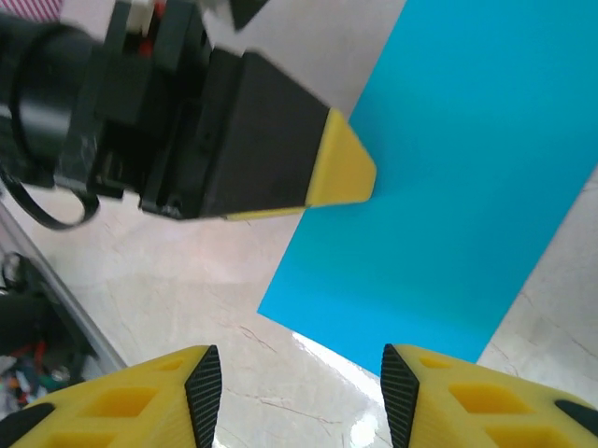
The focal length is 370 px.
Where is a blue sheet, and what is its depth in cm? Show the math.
Pixel: (474, 117)
Edges: (351, 122), (559, 223)
Span in the image = √((559 - 351)² + (223 - 122)²) = 231 px
True span ≈ 11.2 cm
Distance = focal length × true span / span in the image = 370 × 11.2 / 231 = 17.9 cm
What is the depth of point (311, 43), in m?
0.235
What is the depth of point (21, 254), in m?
0.466
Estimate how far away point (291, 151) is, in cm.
12.6
